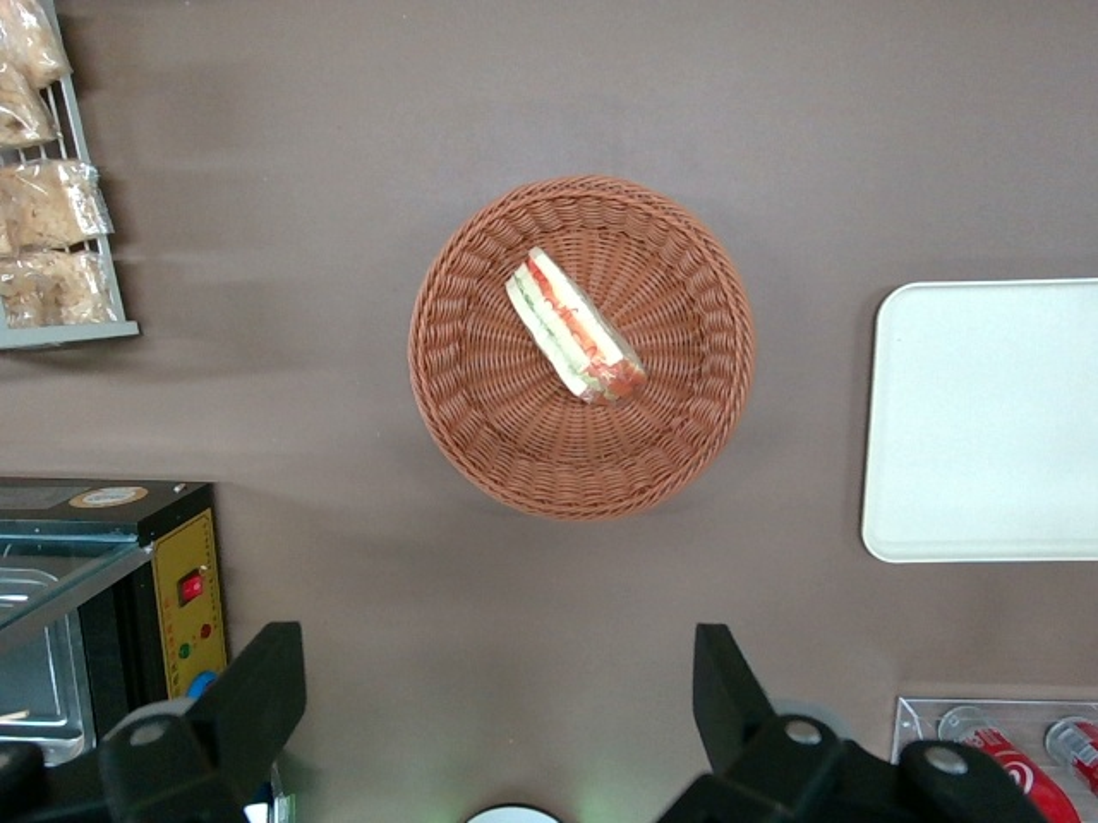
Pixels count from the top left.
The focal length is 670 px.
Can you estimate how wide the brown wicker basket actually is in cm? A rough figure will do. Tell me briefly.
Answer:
Looks like 29 cm.
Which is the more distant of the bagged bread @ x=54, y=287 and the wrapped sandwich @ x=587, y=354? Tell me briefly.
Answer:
Probably the bagged bread.
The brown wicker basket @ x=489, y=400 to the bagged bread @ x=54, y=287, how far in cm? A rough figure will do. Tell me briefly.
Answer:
The distance is about 39 cm.
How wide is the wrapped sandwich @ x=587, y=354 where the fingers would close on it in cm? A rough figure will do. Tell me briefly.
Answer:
5 cm
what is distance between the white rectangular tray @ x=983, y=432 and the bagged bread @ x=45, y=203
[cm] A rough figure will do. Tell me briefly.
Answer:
About 86 cm, straight-line.
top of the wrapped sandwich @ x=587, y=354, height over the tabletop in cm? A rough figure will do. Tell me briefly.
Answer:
It reaches 13 cm.
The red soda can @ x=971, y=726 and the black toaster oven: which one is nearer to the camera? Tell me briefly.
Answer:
the black toaster oven
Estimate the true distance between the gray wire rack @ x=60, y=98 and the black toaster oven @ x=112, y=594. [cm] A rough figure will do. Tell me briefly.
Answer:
Approximately 43 cm.
